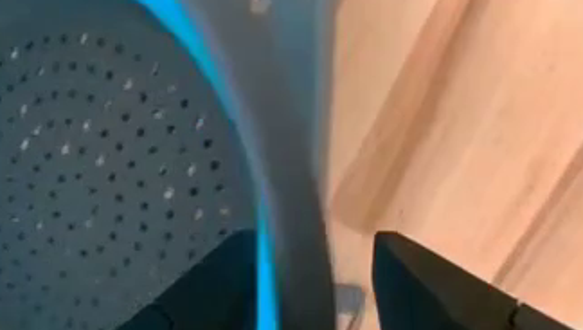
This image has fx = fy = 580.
> Is pixel <322, 282> more remote from the camera than pixel <331, 204>? True or false?
false
> So how far away from us is pixel <504, 107> in this picture?
11.5 inches
> How far from the camera would you say pixel <206, 284> is?
3.2 inches
